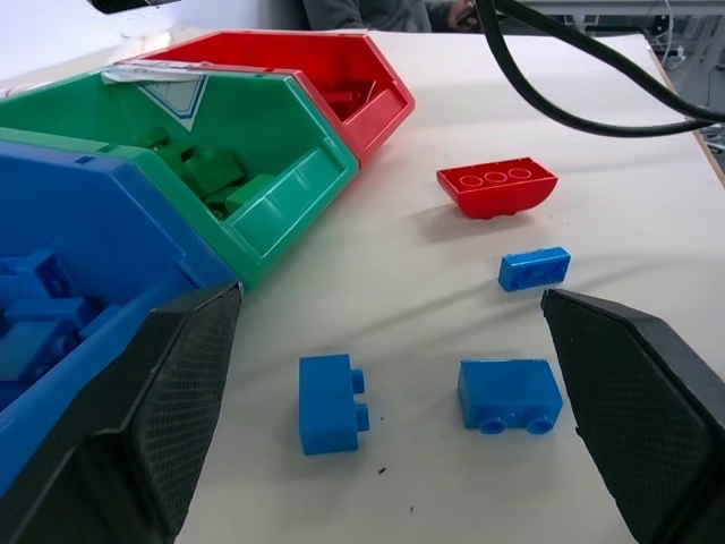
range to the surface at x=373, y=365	182 millimeters
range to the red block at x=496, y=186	250 millimeters
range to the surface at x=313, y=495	141 millimeters
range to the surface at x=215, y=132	277 millimeters
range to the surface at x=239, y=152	277 millimeters
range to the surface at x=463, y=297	212 millimeters
